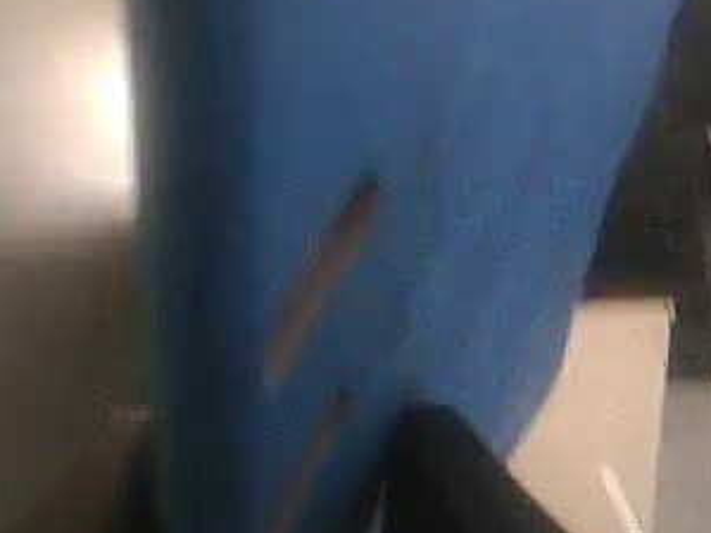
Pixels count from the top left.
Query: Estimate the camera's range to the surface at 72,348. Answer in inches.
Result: 8.9
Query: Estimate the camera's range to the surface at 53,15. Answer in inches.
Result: 10.1
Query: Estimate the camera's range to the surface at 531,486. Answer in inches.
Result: 17.2
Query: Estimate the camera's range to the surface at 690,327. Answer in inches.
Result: 49.5
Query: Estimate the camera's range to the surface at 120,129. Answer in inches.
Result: 10.4
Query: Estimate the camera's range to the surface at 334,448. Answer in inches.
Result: 3.9
